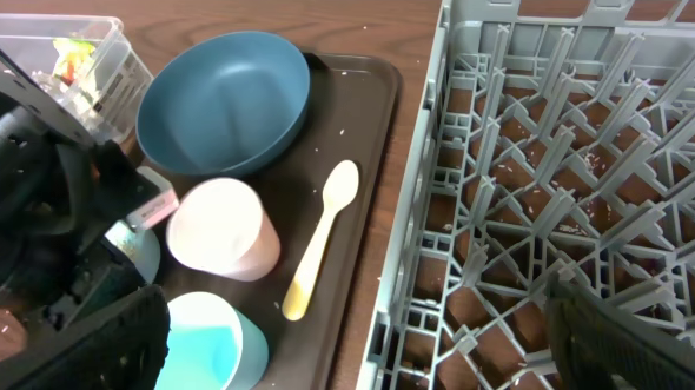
- Drag the small light blue cup at 217,358 horizontally toward the nearest side edge of the frame. Which of its sides is at the front, right or left?
= left
- To hold on to the grey rack at 602,79 for as long as possible while panning, which way should the camera go, right or left?
= right
- If a hand at the photo's centre retreats from the small light blue cup at 217,358, does it go left or right?
= right
